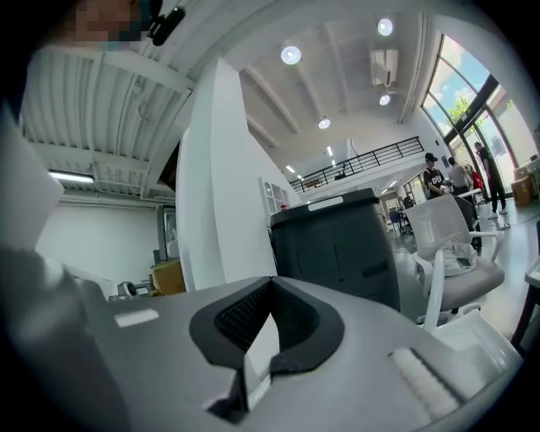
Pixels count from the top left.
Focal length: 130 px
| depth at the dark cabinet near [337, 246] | 44cm |
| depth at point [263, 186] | 197cm |
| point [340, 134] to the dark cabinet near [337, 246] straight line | 575cm |
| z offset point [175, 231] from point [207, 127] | 126cm |
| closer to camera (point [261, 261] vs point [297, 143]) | Point [261, 261] |
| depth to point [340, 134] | 435cm |
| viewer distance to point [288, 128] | 471cm |
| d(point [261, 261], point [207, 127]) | 52cm |
